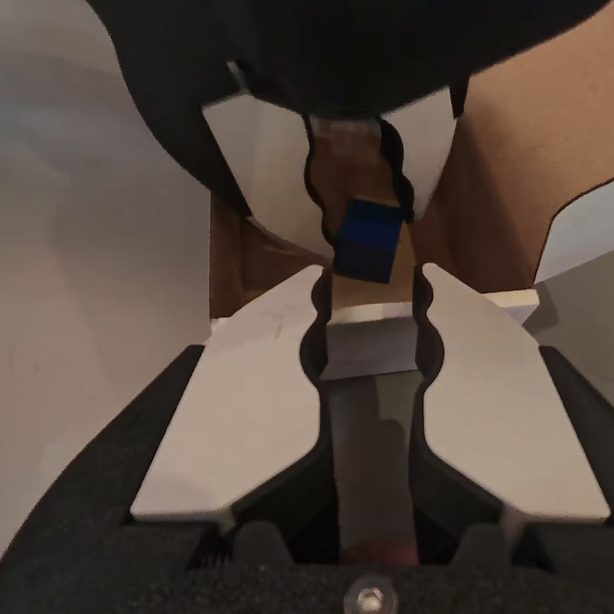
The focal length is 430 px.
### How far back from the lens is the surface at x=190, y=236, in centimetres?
22.1cm.

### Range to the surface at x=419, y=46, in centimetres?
3.7cm.

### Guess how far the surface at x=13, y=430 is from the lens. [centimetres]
18.0cm.

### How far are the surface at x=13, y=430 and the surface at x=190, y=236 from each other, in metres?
0.103m.

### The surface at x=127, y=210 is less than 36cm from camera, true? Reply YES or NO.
YES.

